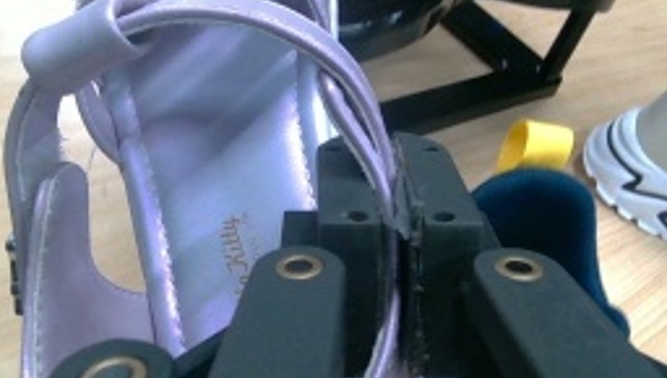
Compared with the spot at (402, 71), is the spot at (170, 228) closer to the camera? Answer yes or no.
yes
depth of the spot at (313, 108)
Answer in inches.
5.0
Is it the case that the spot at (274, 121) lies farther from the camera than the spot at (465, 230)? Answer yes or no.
yes
